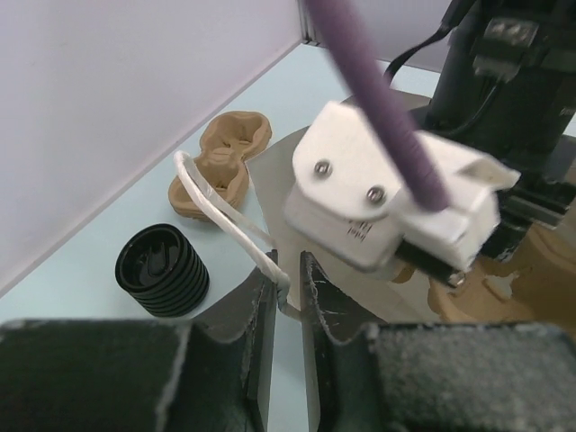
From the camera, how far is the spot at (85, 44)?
From the lens, the spot at (85, 44) is about 0.496 m away.
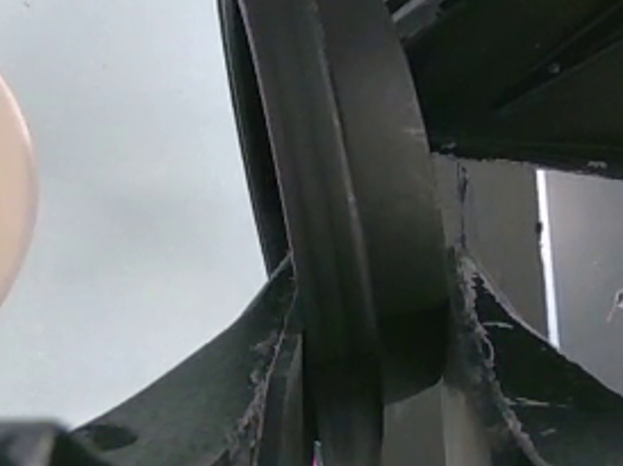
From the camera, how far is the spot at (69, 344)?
From the lens, the spot at (69, 344) is about 0.311 m away.
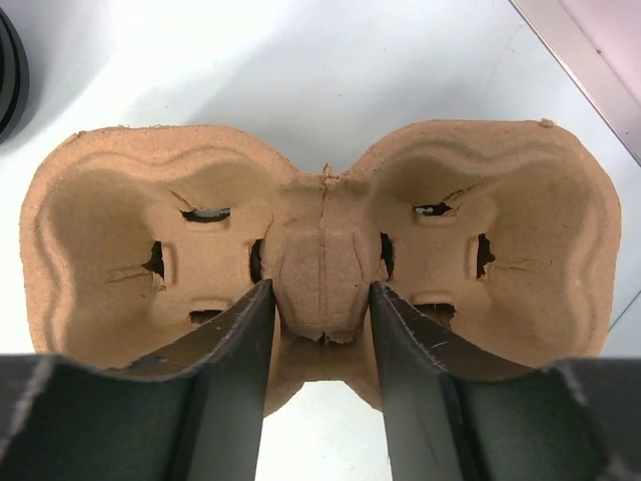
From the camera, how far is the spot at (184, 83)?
From the lens, the spot at (184, 83) is about 0.197 m away.
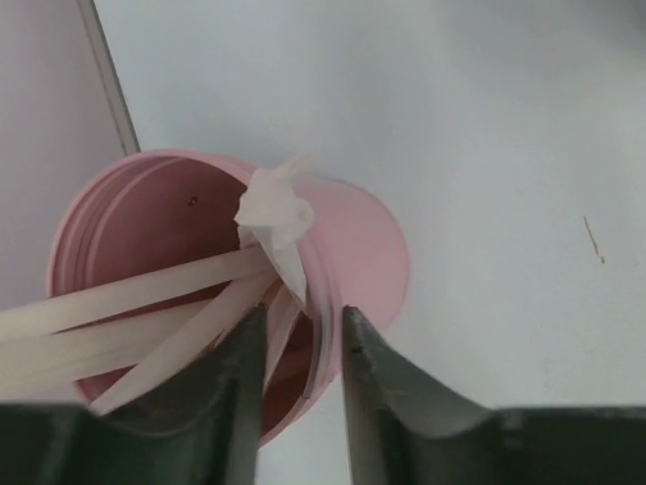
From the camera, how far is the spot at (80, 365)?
From the lens, the spot at (80, 365) is about 0.161 m away.
